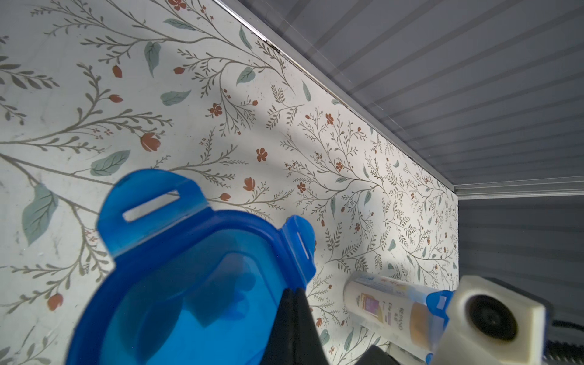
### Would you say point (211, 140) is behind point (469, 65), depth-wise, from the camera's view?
No

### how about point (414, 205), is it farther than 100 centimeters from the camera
No

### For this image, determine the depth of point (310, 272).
10.9 centimeters

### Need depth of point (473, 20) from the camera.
24.6 centimeters

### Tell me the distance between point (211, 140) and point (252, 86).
8.9 centimeters

